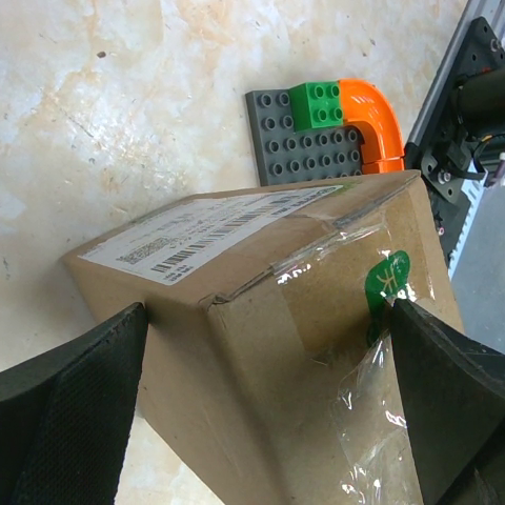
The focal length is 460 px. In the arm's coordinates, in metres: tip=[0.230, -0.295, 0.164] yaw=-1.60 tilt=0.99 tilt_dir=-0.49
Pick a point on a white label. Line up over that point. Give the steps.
White label: pixel (189, 244)
Spot straight below the gripper: (270, 311)
Error right in the picture ≈ -0.014 m
Error up in the picture ≈ 0.022 m
Picture right, in the arm's axes = (cos(yaw), sin(yaw)) = (cos(-1.60), sin(-1.60)) = (-0.029, -1.000)
Picture up, in the arm's axes = (-sin(yaw), cos(yaw)) = (1.000, -0.029)
Move = error right × picture right + error up × picture up = -0.014 × (-0.029, -1.000) + 0.022 × (1.000, -0.029) = (0.022, 0.013) m
Goal = tip + move = (0.230, -0.295) + (0.022, 0.013) = (0.252, -0.282) m
Length of the move = √(0.022² + 0.013²) = 0.026 m
Lined up before the move (within 0.02 m)? 0.026 ≥ 0.02, so no
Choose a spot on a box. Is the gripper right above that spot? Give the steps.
Box: pixel (261, 268)
Spot straight below the gripper: (270, 311)
Error right in the picture ≈ -0.017 m
Error up in the picture ≈ 0.015 m
Picture right, in the arm's axes = (cos(yaw), sin(yaw)) = (cos(-1.60), sin(-1.60)) = (-0.029, -1.000)
Picture up, in the arm's axes = (-sin(yaw), cos(yaw)) = (1.000, -0.029)
Move = error right × picture right + error up × picture up = -0.017 × (-0.029, -1.000) + 0.015 × (1.000, -0.029) = (0.015, 0.017) m
Goal = tip + move = (0.230, -0.295) + (0.015, 0.017) = (0.245, -0.278) m
Length of the move = √(0.015² + 0.017²) = 0.023 m
Lined up (within 0.02 m)? 0.023 ≥ 0.02, so no
